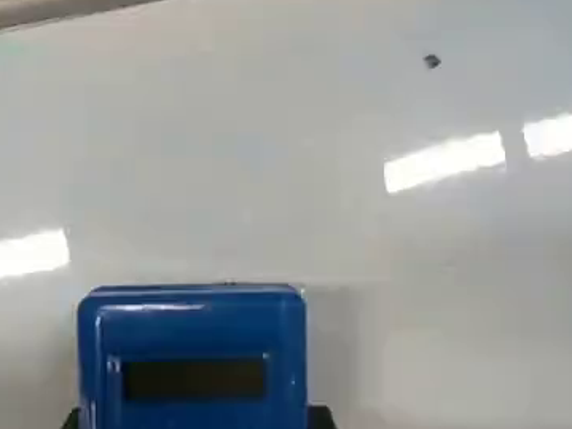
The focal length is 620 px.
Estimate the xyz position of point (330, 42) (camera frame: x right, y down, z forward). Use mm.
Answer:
(12, -48, 174)

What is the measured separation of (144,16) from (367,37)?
0.06m

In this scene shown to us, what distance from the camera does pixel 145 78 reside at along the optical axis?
0.17 metres

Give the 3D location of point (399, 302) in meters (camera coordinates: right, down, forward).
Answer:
(0.030, 0.023, 0.168)

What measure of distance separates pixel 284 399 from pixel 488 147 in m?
0.09

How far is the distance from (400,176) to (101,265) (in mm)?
87

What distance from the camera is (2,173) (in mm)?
175

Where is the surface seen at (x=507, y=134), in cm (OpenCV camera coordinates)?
(5.9, -2.1, 17.0)

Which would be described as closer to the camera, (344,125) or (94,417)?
(94,417)

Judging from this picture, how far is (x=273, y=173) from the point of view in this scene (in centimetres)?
17.2

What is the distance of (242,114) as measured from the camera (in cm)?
17.4

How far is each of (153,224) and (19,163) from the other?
44mm

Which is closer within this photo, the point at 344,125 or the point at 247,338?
the point at 247,338

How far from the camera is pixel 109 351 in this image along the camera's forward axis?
0.417 feet

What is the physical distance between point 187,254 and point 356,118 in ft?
0.20

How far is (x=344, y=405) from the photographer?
16.7cm

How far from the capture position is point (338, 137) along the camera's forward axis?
0.17 m

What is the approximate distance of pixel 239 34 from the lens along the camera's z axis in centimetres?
17.5

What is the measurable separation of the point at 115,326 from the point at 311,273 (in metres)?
0.06

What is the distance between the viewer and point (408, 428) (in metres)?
0.17
